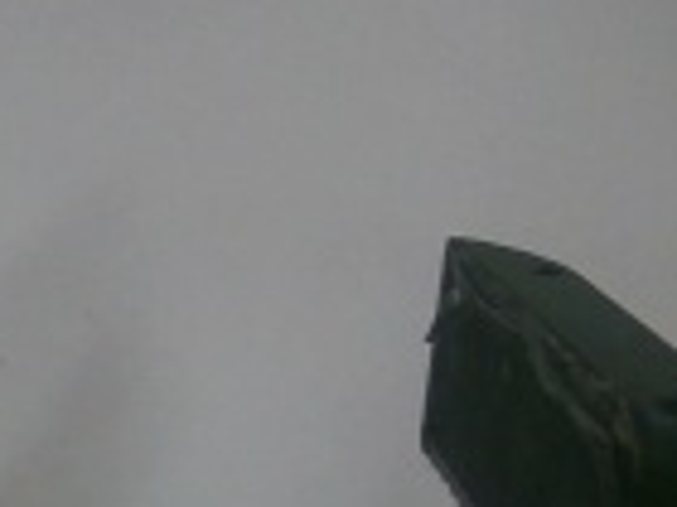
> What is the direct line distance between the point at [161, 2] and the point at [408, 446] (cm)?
9.2 cm.
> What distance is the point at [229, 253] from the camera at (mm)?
179 mm.
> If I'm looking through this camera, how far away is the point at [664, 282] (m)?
0.210 m.
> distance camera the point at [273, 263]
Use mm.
181 mm.
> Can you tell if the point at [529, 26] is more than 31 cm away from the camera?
No.
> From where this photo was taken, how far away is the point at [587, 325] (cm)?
9.4 cm.
